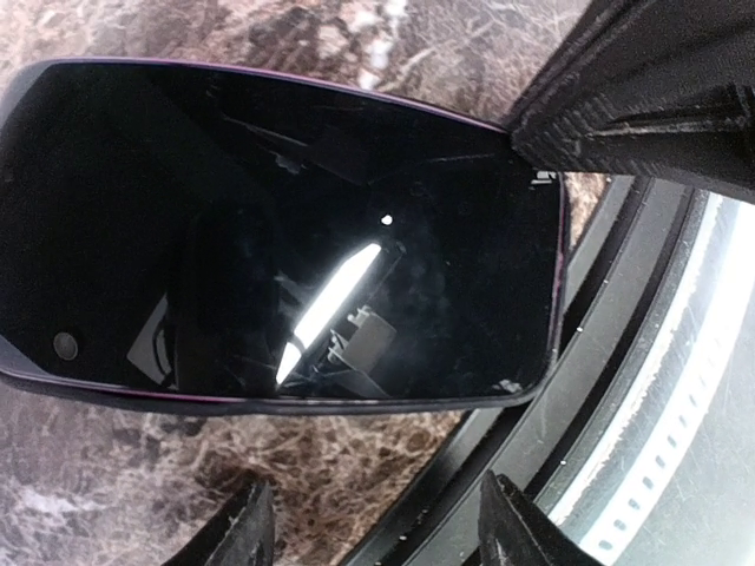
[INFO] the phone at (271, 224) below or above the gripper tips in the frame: Above
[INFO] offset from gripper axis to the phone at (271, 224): Left by 2.2 centimetres, then up by 6.5 centimetres
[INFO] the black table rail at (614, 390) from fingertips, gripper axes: Right by 8.7 centimetres, then up by 0.0 centimetres, then forward by 3.7 centimetres
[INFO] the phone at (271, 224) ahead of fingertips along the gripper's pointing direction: 1.6 centimetres
